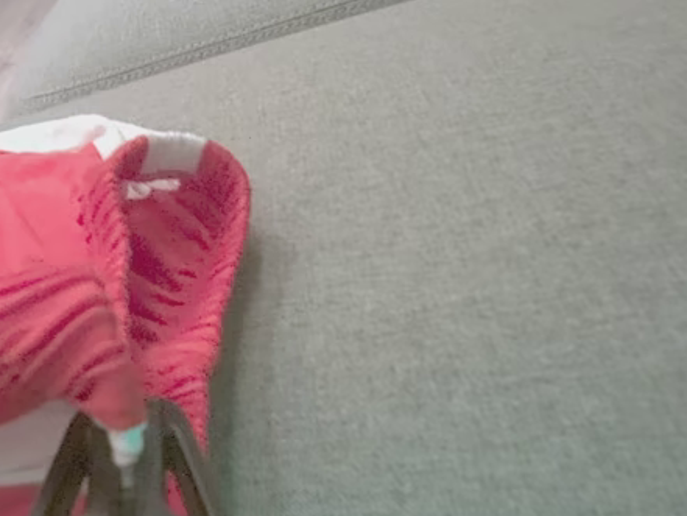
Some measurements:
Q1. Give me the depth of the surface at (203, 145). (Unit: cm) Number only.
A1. 22.5

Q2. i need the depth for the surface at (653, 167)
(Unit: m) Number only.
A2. 0.246

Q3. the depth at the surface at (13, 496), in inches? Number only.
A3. 4.5

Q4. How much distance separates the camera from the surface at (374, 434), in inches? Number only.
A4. 7.1

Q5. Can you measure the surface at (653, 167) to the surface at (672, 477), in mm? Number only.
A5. 106

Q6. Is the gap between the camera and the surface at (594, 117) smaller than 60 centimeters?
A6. Yes

